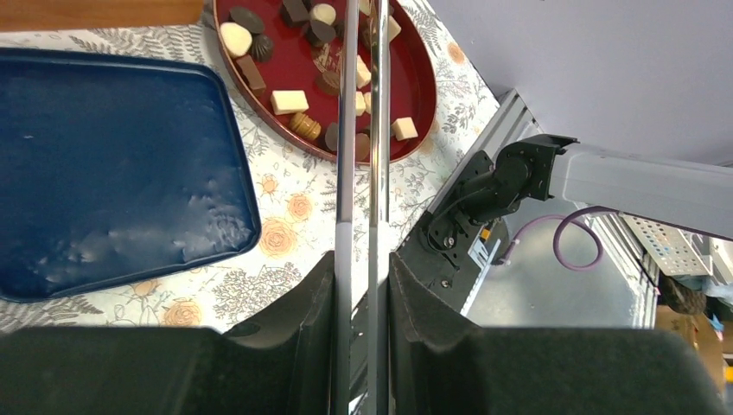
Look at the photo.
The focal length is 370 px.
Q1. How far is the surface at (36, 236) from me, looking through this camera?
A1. 25.6 cm

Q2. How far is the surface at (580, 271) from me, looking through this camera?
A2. 66.6 cm

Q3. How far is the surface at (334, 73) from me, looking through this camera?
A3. 43.6 cm

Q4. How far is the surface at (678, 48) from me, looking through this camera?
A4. 55.3 cm

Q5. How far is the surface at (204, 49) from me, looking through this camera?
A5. 36.7 cm

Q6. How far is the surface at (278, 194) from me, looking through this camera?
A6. 37.2 cm

